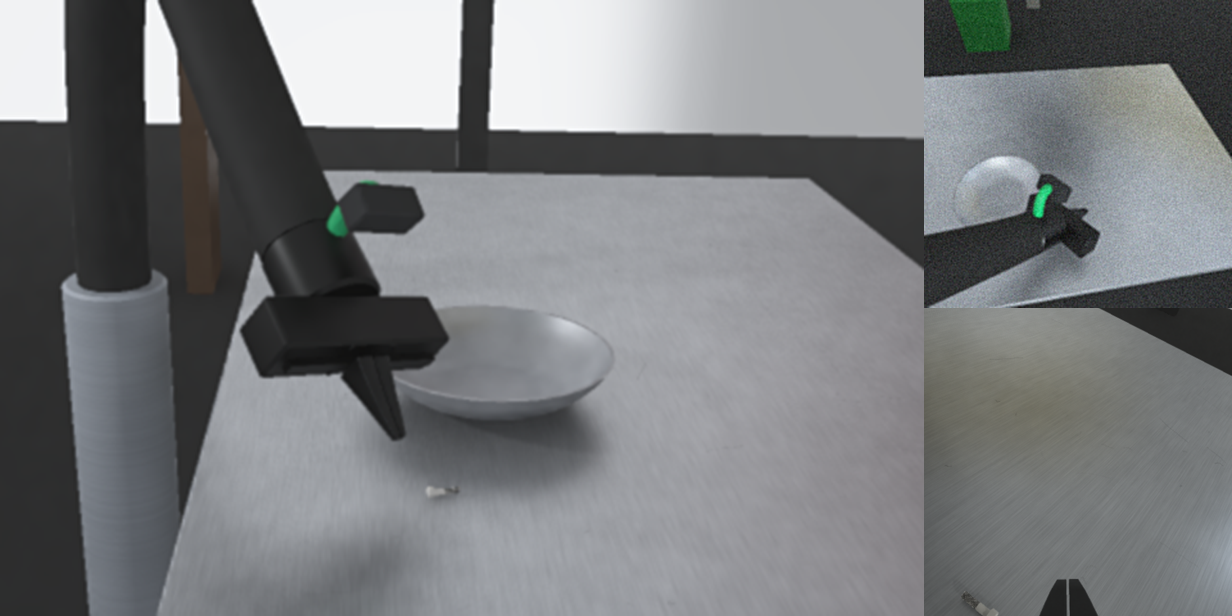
Point (x=1109, y=584) lies at a distance from the bolt seen at (x=981, y=608) of about 7.3 cm.
From the look of it, the bolt seen at (x=981, y=608) is 14.8 cm from the camera.
From the lens, point (x=943, y=555) is about 16.5 cm away.
The z-distance from the camera to point (x=1036, y=450) is 23.5 cm.
Out of point (x=981, y=434) and point (x=1112, y=362), the one further from the camera is point (x=1112, y=362).
Going straight from point (x=1036, y=450) to point (x=943, y=555) covers 10.2 cm.
